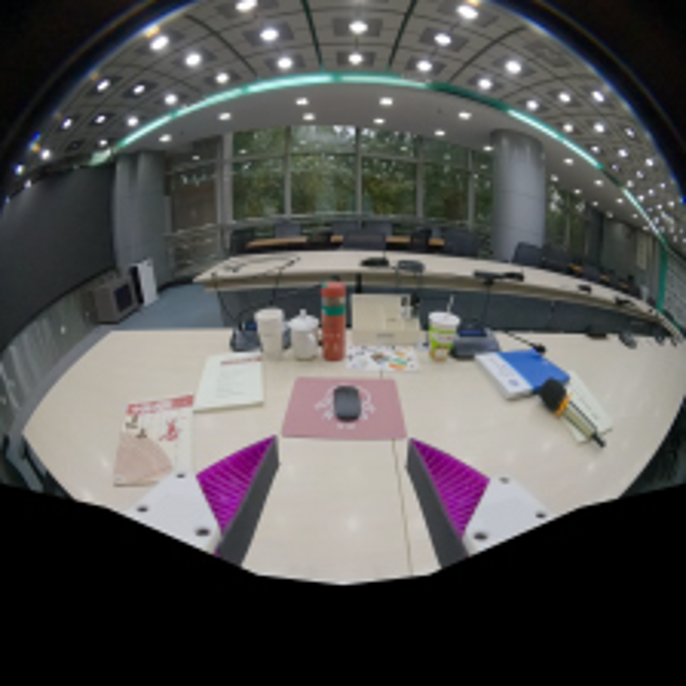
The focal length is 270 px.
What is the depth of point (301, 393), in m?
0.648
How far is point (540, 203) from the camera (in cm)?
291.4
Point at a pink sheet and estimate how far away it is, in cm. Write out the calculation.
Position in the image: (310, 408)
Edge pixels: (289, 408), (399, 408)
Apparent size = 399 - 289 = 110 px
True size ≈ 25.3 cm
Distance = focal length × true size / apparent size = 270 × 25.3 / 110 = 62.1 cm
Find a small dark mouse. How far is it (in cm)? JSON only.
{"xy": [347, 399], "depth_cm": 59.7}
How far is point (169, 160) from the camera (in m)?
3.550
